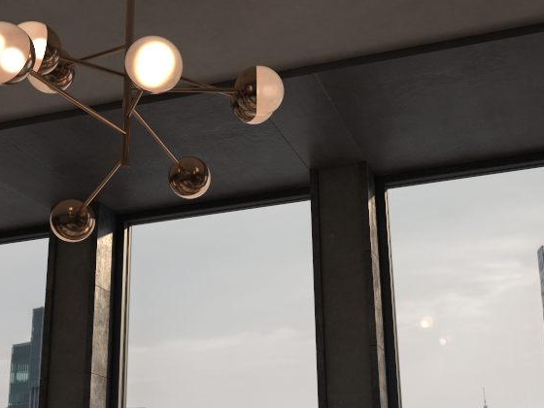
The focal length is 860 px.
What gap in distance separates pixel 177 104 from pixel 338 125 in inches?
37.2

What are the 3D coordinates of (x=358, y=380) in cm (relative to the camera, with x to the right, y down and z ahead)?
(52, 105, 505)

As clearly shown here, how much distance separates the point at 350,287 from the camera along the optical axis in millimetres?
5269

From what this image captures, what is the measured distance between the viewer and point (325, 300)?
17.4 ft

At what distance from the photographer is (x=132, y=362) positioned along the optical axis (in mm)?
5895

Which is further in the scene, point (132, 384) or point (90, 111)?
point (132, 384)

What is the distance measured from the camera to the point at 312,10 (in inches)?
159

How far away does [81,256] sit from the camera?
600cm

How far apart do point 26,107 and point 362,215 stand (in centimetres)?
207

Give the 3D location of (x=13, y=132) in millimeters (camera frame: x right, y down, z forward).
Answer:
(-1480, -405, 5070)

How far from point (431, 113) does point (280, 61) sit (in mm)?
997

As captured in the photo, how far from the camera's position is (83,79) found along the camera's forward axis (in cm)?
461

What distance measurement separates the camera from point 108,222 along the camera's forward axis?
20.2ft

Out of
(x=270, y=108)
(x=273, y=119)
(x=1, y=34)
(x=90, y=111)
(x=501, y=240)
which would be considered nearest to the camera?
(x=1, y=34)

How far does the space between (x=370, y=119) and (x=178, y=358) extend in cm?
211

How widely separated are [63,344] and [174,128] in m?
1.78

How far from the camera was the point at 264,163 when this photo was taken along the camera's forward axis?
217 inches

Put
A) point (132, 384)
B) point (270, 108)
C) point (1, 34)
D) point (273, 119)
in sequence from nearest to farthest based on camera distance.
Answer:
point (1, 34)
point (270, 108)
point (273, 119)
point (132, 384)

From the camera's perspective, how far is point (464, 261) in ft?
17.6

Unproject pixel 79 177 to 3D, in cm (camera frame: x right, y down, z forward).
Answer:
(-124, -17, 568)

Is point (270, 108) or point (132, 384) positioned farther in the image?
point (132, 384)

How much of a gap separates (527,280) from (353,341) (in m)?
1.14
